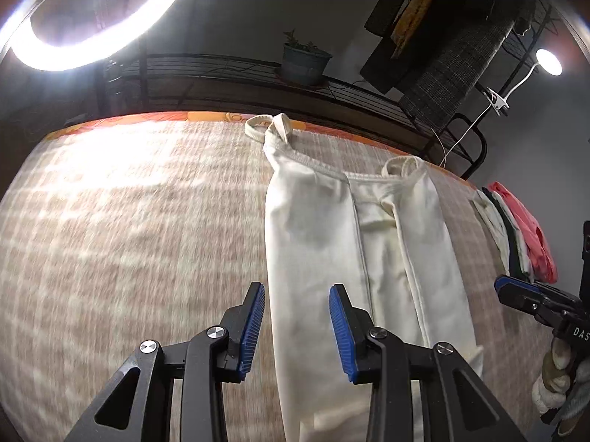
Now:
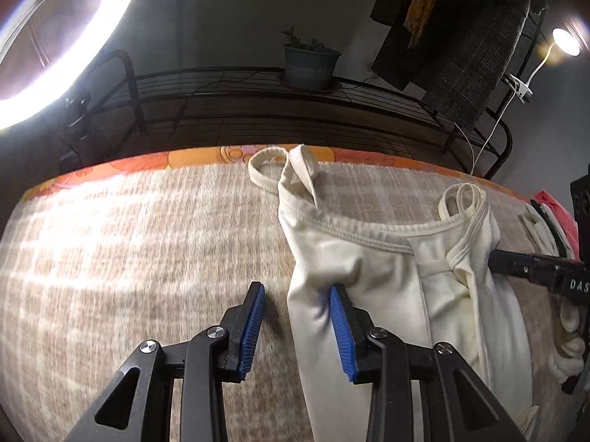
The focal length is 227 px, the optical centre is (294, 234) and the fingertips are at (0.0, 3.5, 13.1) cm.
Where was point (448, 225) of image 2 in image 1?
[385, 179]
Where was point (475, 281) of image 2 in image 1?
[399, 213]
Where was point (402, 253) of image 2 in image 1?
[341, 179]
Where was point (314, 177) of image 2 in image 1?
[288, 136]
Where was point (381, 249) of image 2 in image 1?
[326, 174]
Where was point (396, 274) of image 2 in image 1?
[336, 191]
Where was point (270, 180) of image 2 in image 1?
[258, 133]
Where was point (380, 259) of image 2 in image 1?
[325, 182]
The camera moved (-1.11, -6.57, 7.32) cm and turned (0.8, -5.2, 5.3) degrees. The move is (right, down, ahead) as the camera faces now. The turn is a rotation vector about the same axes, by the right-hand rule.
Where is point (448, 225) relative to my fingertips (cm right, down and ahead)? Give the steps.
In image 1: (385, 179)
Lens distortion: too large to triangulate
Depth by eye ≈ 17.0 cm
Right of the camera ≈ 13.8 cm
Down from the camera ≈ -0.8 cm
From the fingertips = (right, down, depth) - fingertips = (13.8, -0.8, 17.0) - (0.0, 3.5, 13.1) = (13.8, -4.3, 3.9) cm
Between the fingers? no
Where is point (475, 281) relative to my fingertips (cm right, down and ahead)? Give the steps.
In image 1: (399, 213)
Lens distortion: too large to triangulate
Depth by eye ≈ 13.9 cm
Right of the camera ≈ 14.8 cm
Down from the camera ≈ 3.9 cm
From the fingertips = (right, down, depth) - fingertips = (14.8, 3.9, 13.9) - (0.0, 3.5, 13.1) = (14.8, 0.4, 0.8) cm
Between the fingers? no
